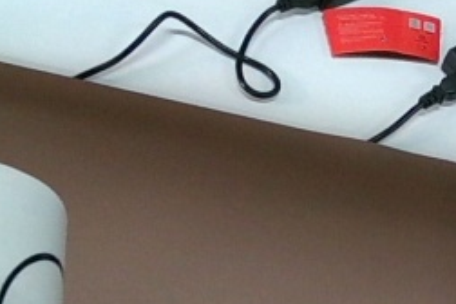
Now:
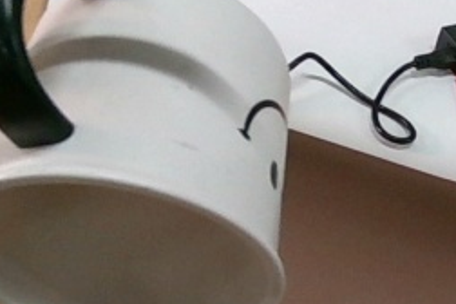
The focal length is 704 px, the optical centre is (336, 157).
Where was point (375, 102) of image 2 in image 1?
[239, 54]
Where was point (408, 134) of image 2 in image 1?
[272, 86]
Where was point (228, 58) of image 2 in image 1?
out of view
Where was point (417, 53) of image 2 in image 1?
out of view
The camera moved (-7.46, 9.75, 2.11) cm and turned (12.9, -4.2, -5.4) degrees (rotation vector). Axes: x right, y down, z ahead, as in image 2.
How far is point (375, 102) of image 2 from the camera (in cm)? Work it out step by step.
Same point in image 1: (239, 54)
Lens distortion: small
With the camera's turn undone = (239, 54) rotated by (-12.9, 4.2, 5.4) degrees = (294, 207)
Parallax in y = 207 - 102 = 105 px
Pixels from centre = 207 - 157 = 50 px
Depth = (focal length * move down - pixels from centre * move ahead) / parallax = (704 * 9.75 - 50 * 2.11) / 105 = (6864 - 105.5) / 105 = 6758.5 / 105 = 64.4 cm
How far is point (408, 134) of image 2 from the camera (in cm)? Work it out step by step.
Same point in image 1: (272, 86)
Lens distortion: small
With the camera's turn undone = (272, 86) rotated by (-12.9, 4.2, 5.4) degrees = (323, 242)
Parallax in y = 242 - 134 = 108 px
Pixels from centre = 242 - 157 = 85 px
Depth = (focal length * move down - pixels from centre * move ahead) / parallax = (704 * 9.75 - 85 * 2.11) / 108 = (6864 - 179.35) / 108 = 6684.65 / 108 = 61.9 cm
